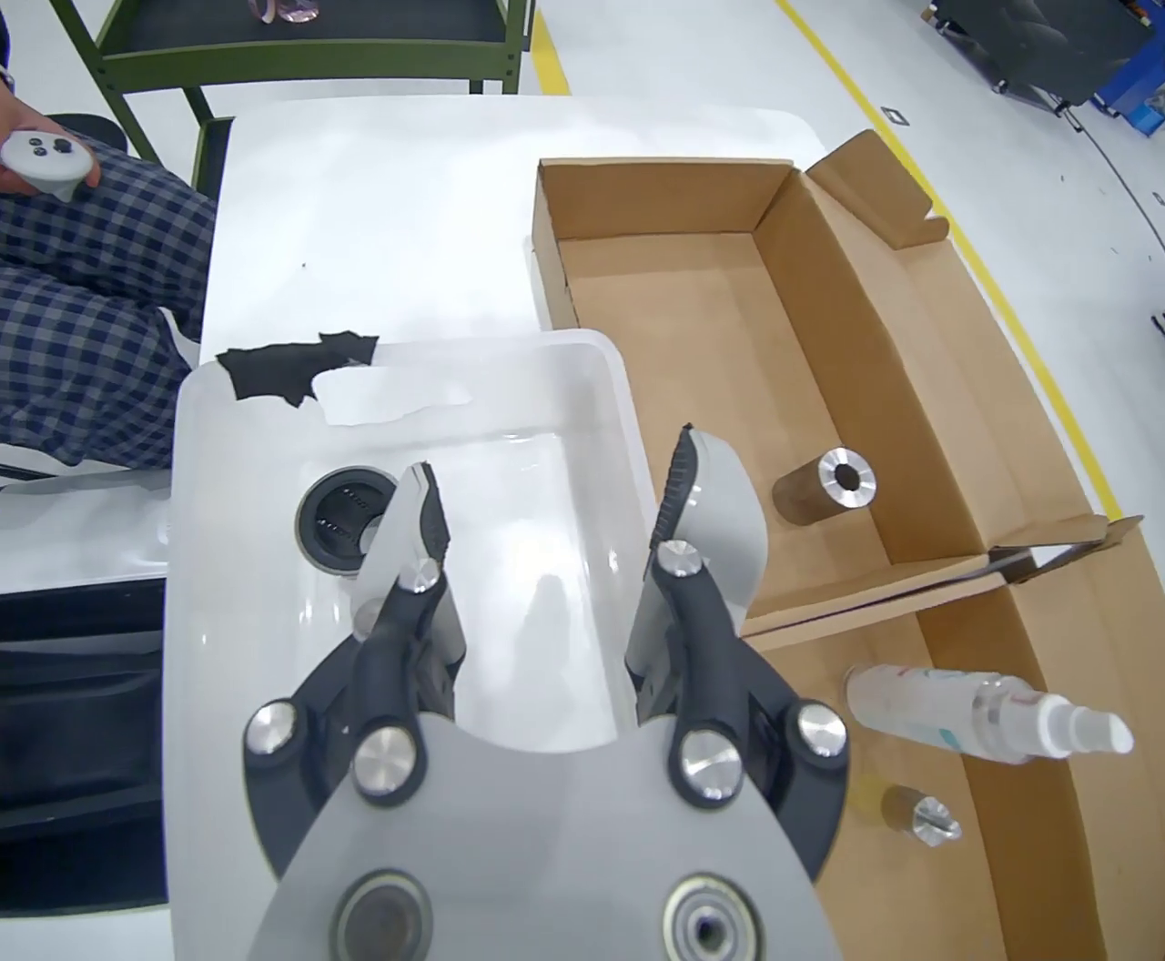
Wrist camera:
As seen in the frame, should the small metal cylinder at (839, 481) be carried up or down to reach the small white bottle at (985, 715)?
down
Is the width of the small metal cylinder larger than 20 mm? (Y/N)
Y
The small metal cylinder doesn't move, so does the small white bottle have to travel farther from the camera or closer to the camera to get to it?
farther
